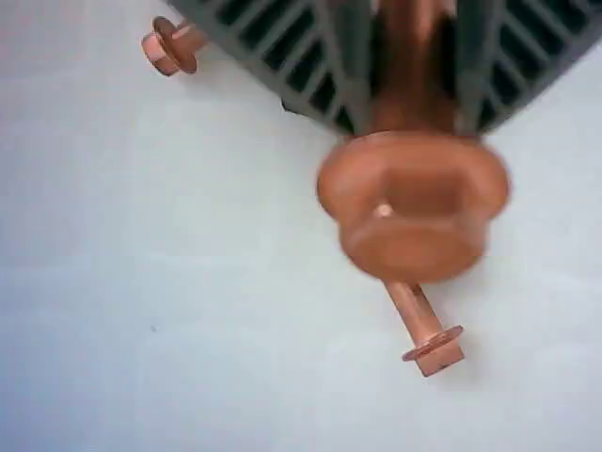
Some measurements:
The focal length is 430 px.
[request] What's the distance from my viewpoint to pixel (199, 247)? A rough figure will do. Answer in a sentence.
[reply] In camera coordinates, pixel (199, 247) has a depth of 260 mm.
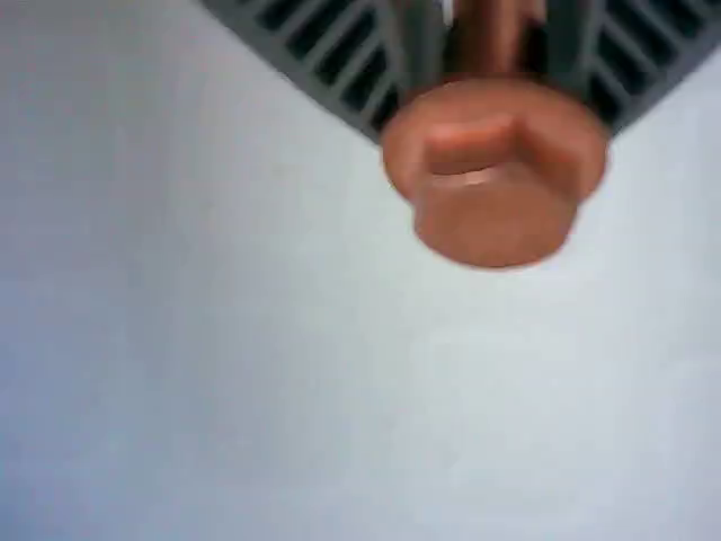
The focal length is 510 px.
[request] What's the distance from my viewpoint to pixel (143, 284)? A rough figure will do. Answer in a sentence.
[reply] In camera coordinates, pixel (143, 284) has a depth of 272 mm.
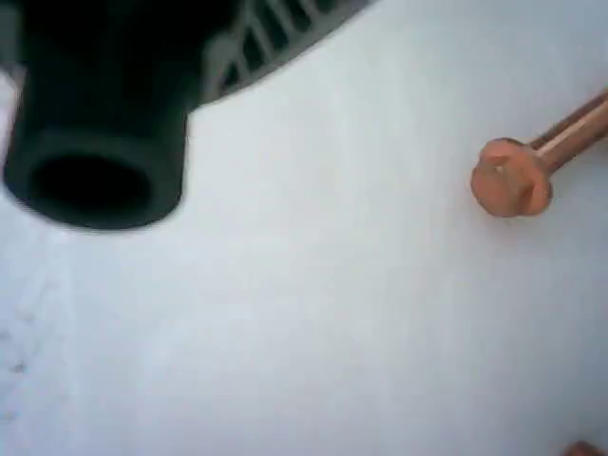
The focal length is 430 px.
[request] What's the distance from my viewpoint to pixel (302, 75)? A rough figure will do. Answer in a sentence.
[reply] In camera coordinates, pixel (302, 75) has a depth of 205 mm.
